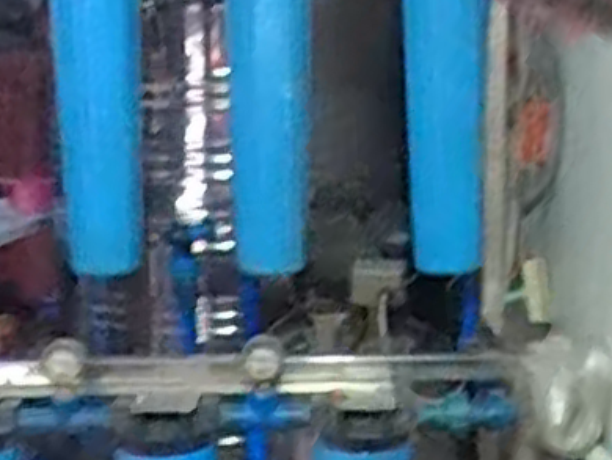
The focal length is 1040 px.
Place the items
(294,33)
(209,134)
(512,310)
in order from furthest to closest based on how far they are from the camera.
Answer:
(209,134)
(512,310)
(294,33)

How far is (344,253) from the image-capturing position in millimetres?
1957

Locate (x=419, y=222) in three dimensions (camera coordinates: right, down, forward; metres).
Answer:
(0.193, -0.013, 1.758)

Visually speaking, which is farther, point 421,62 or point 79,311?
point 79,311

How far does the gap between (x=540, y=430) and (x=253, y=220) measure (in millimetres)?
565

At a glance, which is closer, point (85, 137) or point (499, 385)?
point (499, 385)

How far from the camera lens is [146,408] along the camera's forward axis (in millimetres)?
1398

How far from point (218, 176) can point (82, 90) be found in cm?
87.2

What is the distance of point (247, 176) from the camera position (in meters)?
1.69

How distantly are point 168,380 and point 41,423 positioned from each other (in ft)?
0.56

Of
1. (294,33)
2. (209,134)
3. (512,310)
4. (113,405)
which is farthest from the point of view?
(209,134)

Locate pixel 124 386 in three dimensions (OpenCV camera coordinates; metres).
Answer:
(-0.244, 0.212, 1.433)

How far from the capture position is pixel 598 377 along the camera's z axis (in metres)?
1.39

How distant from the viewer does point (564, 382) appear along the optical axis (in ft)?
4.73

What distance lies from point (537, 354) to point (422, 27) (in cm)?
50.9

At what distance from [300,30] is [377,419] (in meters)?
0.58

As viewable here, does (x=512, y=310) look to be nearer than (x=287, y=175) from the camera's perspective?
No

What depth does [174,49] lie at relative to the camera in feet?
8.19

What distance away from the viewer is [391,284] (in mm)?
1873

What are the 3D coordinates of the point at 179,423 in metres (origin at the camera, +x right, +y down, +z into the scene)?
(-0.163, 0.250, 1.368)

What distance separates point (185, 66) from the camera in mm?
2482

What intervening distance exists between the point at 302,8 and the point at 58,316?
1.47 meters

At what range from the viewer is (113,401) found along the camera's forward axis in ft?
4.63
